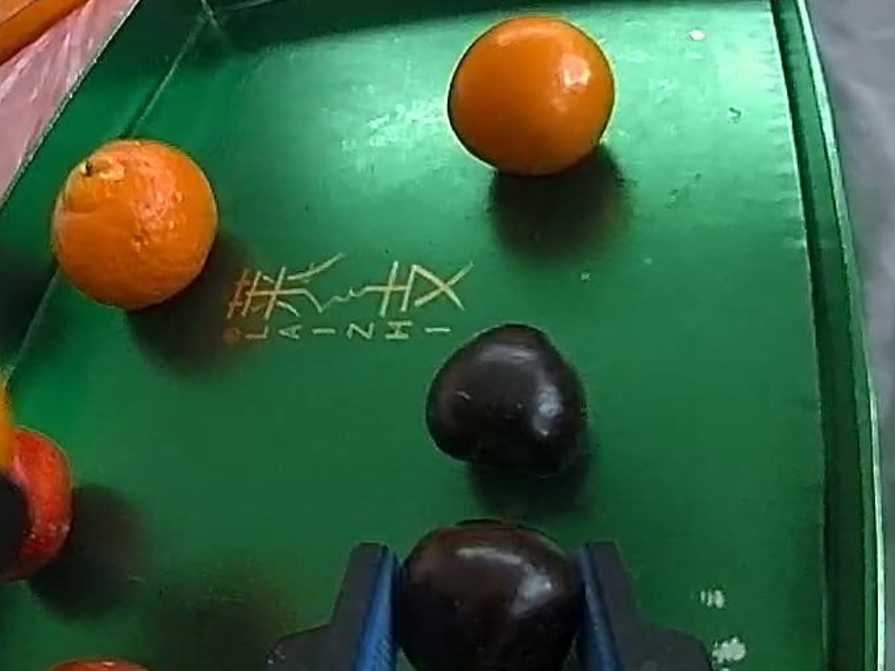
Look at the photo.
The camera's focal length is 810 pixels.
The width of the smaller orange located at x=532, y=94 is 1.5 in.
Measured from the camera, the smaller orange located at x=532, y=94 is 6.7 in away.
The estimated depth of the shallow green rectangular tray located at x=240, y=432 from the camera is 6.9 in.
